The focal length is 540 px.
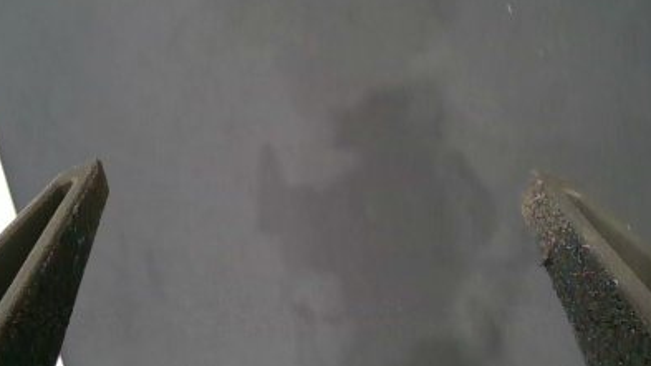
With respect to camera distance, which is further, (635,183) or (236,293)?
(236,293)

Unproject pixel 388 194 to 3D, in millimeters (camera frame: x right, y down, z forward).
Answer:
(35, 7, 316)

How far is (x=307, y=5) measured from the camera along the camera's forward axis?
301 millimetres

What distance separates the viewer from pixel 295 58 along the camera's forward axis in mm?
307

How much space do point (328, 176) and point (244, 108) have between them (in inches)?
2.51

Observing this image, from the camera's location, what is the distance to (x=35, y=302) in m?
0.080

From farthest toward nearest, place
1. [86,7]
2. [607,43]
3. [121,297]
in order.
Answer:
[121,297] > [86,7] > [607,43]

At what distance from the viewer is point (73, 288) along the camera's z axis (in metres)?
0.098

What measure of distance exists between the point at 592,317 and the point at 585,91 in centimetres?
22.3

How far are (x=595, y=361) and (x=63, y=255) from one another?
0.098m

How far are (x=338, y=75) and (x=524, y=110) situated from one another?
0.101m

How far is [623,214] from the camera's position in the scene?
11.98 inches

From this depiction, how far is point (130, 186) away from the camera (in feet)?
1.088

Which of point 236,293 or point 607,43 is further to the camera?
point 236,293

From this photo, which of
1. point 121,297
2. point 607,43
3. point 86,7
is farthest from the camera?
point 121,297

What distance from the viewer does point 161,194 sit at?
331mm

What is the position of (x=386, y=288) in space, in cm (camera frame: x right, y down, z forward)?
(3.6, 6.4, 32.7)

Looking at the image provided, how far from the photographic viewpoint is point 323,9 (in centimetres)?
30.1

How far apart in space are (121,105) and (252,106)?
0.083m

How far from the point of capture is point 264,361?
1.128ft

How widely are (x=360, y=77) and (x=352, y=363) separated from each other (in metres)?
0.175

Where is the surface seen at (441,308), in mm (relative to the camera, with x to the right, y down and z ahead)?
(68, 75, 325)

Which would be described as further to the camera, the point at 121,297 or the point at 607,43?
the point at 121,297
